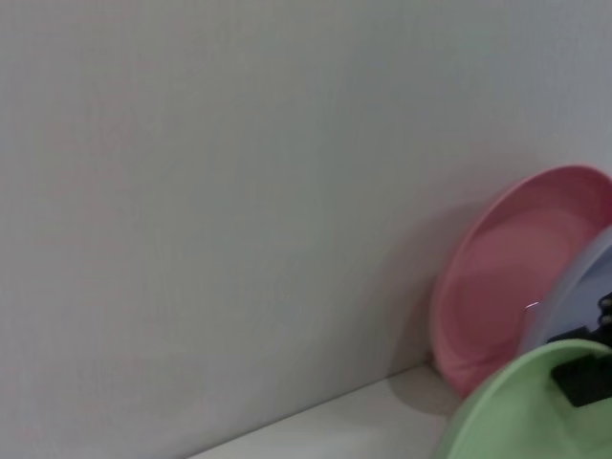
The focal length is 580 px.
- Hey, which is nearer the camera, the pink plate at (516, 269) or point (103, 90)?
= point (103, 90)
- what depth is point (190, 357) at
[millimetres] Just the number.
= 371
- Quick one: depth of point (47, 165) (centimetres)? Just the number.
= 27.3
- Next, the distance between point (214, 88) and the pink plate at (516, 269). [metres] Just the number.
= 0.263
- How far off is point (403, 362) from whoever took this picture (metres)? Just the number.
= 0.488
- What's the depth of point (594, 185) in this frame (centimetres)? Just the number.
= 42.4
